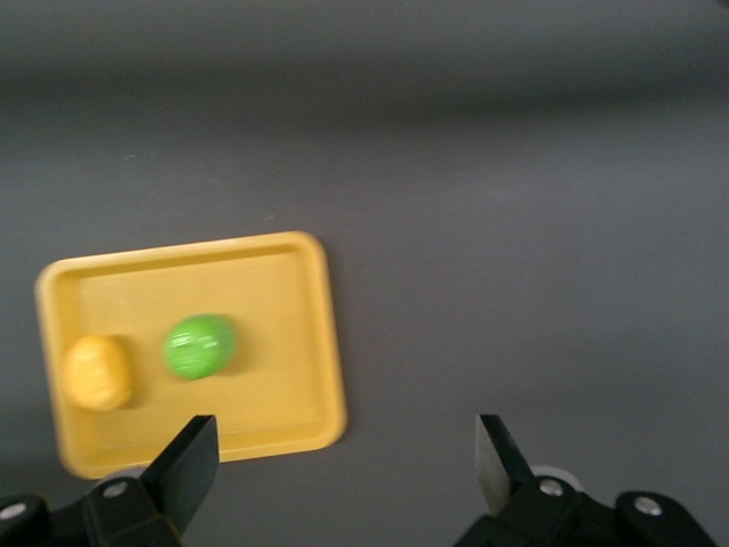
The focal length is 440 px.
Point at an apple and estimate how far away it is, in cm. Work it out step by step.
Position in the image: (198, 345)
Opposite edges: (164, 355), (236, 337)
Apparent size = √((236 − 164)² + (355 − 337)²) = 74 px
Actual size ≈ 8.1 cm
Distance = focal length × actual size ÷ apparent size = 440 × 8.1 ÷ 74 = 48.2 cm
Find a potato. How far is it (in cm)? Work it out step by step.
Position in the image: (96, 370)
Opposite edges: (97, 335), (97, 411)
Apparent size = 411 − 335 = 76 px
Actual size ≈ 8.5 cm
Distance = focal length × actual size ÷ apparent size = 440 × 8.5 ÷ 76 = 49.2 cm
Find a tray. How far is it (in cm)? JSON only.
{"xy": [332, 343], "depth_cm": 54.1}
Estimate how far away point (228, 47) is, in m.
0.530
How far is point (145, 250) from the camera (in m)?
0.532
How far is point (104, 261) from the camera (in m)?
0.515
